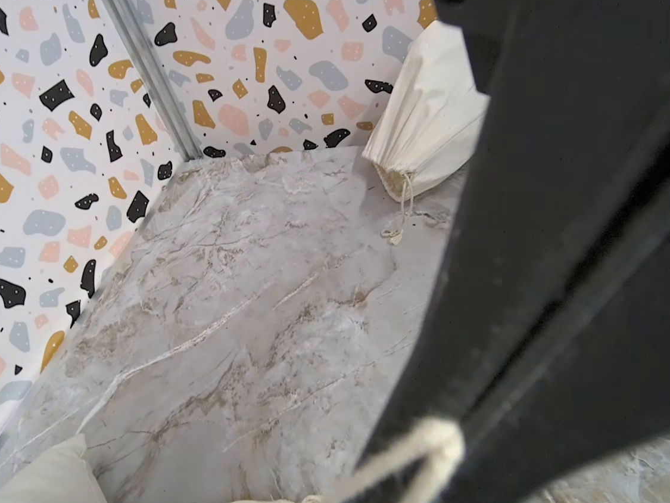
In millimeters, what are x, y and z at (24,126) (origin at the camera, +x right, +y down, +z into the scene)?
(-394, -149, 467)

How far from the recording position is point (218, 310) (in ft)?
1.53

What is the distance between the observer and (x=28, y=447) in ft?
1.25

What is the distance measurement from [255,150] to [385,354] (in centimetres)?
47.8

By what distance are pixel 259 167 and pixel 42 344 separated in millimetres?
404

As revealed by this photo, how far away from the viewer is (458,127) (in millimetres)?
490

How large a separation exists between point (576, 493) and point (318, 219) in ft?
1.22

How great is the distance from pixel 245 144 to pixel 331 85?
188 millimetres

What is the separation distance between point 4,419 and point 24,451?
0.08 meters

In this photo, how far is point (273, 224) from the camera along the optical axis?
0.56 m

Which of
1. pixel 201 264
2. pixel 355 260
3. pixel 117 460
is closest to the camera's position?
pixel 117 460

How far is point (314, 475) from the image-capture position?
327mm

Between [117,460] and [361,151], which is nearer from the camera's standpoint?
[117,460]

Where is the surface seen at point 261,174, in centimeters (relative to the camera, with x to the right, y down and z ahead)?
(-12.3, -11.2, 64.4)

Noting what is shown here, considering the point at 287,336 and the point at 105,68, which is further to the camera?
the point at 105,68

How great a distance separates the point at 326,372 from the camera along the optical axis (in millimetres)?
392

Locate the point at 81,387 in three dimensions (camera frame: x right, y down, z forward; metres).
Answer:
(-0.301, 0.151, 0.422)

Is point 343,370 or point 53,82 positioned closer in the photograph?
point 343,370

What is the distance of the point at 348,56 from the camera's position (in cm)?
61.4

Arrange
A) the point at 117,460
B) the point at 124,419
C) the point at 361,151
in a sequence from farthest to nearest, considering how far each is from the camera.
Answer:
1. the point at 361,151
2. the point at 124,419
3. the point at 117,460

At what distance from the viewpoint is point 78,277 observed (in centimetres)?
53.1

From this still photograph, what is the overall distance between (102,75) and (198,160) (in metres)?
0.19

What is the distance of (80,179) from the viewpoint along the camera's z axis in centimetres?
54.1
